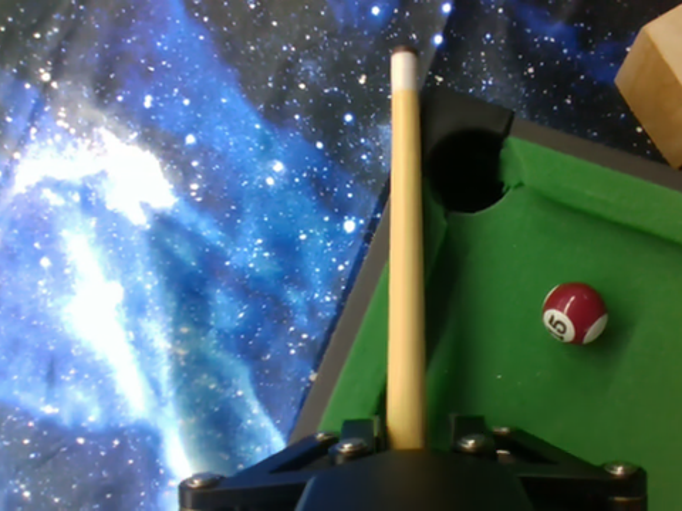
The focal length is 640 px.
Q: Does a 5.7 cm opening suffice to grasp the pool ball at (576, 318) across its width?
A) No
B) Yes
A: B
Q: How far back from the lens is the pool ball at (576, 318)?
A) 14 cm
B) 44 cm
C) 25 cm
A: C
